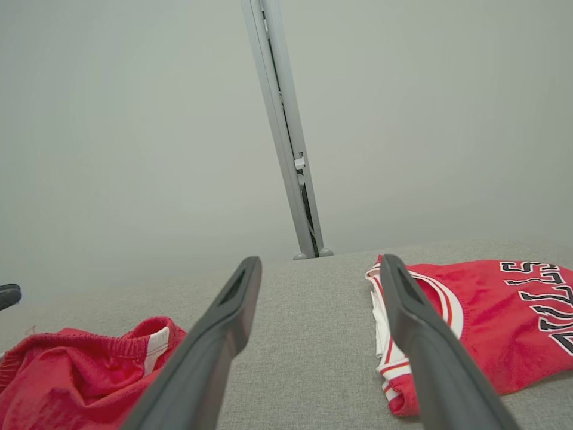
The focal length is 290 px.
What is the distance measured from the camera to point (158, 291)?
49.2 cm

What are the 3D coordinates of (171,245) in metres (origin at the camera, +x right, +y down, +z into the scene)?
(-0.315, 0.086, 0.835)

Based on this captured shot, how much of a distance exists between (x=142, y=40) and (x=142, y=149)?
0.228 metres

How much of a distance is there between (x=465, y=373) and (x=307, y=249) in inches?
29.17

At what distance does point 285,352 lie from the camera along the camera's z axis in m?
0.281

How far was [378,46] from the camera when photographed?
60.6 cm

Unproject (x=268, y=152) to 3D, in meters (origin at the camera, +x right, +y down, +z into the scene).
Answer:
(-0.041, -0.146, 0.713)

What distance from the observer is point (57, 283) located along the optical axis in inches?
36.84

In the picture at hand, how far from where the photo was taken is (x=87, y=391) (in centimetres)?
21.6

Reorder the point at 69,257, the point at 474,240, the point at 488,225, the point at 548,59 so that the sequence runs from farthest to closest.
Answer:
the point at 69,257 → the point at 488,225 → the point at 548,59 → the point at 474,240

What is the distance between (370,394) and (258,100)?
0.618m

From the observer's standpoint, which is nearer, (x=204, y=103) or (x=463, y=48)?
(x=463, y=48)

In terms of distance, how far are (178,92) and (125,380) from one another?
0.622 meters

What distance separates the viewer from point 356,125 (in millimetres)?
667

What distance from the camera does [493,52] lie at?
0.571m

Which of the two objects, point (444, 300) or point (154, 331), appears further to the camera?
point (154, 331)

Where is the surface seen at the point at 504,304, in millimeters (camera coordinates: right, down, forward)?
(194, 80, 237)

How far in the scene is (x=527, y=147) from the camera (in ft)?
2.021

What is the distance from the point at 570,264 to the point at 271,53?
64.7cm

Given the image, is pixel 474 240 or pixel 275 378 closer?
pixel 275 378

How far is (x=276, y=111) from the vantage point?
683mm

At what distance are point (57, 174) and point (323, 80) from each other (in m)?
0.707

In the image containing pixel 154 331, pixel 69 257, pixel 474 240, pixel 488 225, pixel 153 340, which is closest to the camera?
pixel 153 340
